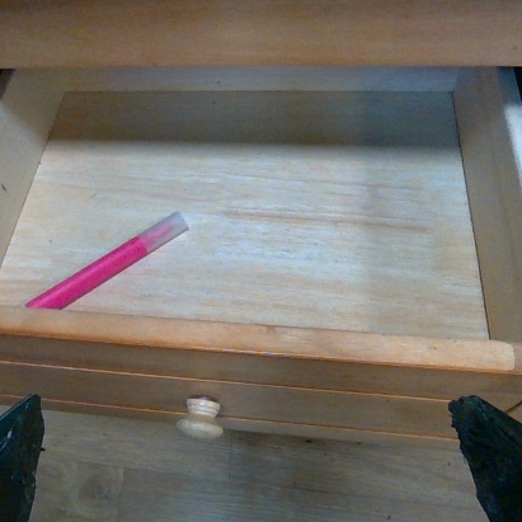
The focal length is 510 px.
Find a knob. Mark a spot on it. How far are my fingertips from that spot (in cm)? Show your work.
Where the fingertips would meet: pixel (239, 408), depth ≈ 10.0 cm
Knob: pixel (201, 424), depth ≈ 25.3 cm
Forward = object depth − fingertip depth = 25.3 − 10.0 = 15.3 cm
Right of the fingertips ≈ -0.7 cm
Down from the fingertips ≈ 4.3 cm
Total distance = √(forward² + right² + down²) = √(15.3² + (-0.7)² + 4.3²) = 15.9 cm
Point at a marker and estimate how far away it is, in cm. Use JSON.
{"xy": [85, 281], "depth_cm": 34.0}
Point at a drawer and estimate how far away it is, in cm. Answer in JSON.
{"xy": [361, 276], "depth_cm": 33.0}
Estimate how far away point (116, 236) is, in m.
0.364
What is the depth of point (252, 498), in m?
0.550
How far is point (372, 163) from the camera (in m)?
0.371
